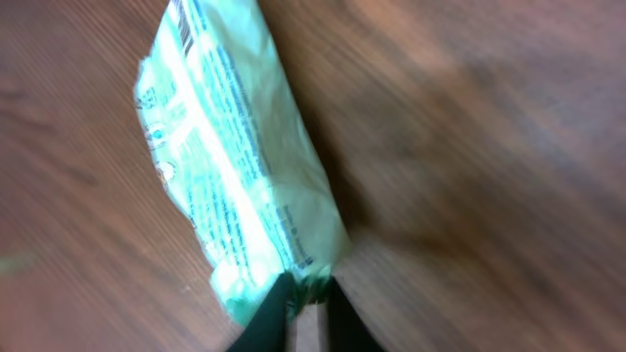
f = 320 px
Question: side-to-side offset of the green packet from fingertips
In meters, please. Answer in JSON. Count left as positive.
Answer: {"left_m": 0.020}

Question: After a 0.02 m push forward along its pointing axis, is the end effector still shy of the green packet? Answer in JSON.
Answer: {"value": false}

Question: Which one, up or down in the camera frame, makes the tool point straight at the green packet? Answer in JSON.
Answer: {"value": "up"}

